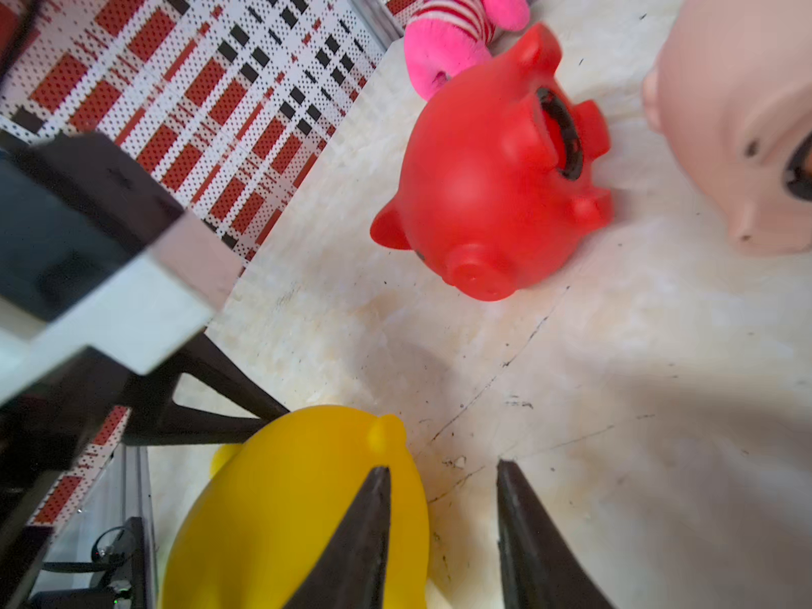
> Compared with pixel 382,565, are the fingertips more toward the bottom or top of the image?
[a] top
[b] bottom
a
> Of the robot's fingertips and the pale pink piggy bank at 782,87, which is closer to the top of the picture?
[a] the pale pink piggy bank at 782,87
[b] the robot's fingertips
a
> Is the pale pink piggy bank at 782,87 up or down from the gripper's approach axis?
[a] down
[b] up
b
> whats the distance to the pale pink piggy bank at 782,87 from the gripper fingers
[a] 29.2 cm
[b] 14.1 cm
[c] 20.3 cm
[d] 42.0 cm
b
